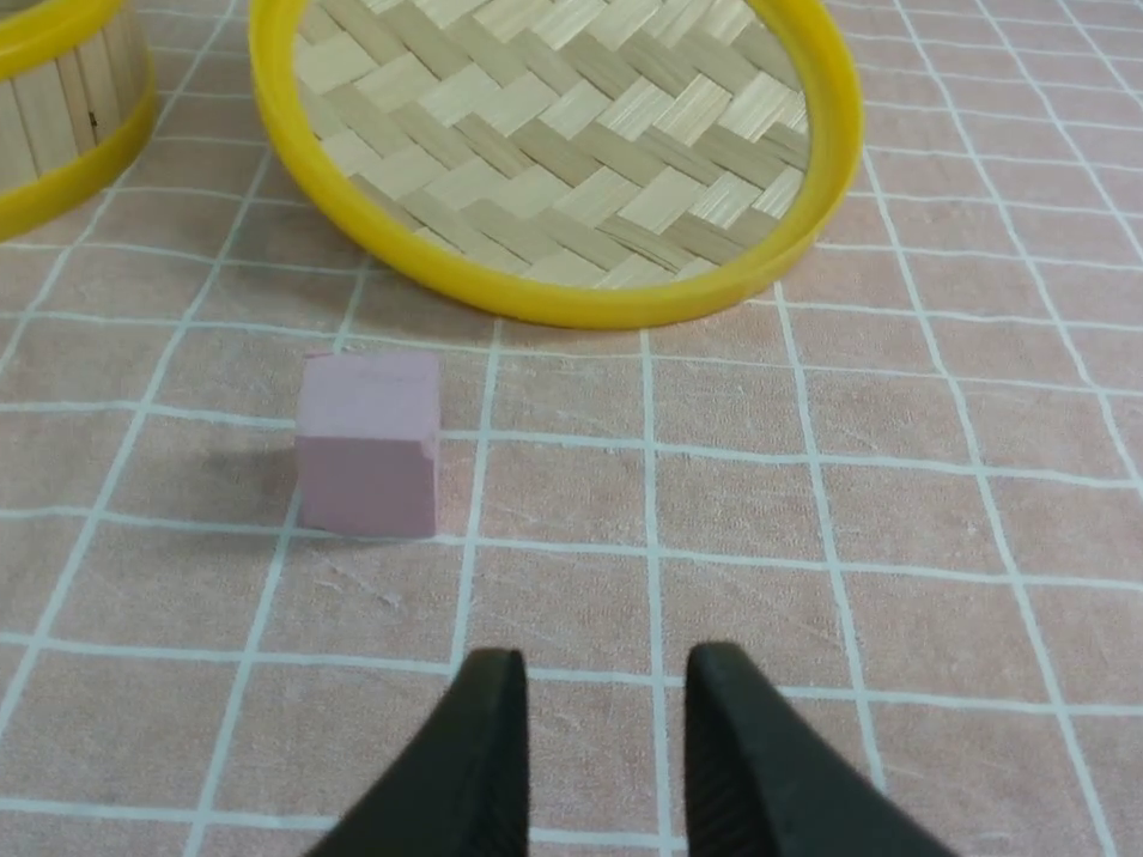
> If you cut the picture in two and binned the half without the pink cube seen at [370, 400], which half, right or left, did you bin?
Right.
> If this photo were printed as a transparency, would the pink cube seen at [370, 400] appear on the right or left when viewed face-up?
Left.
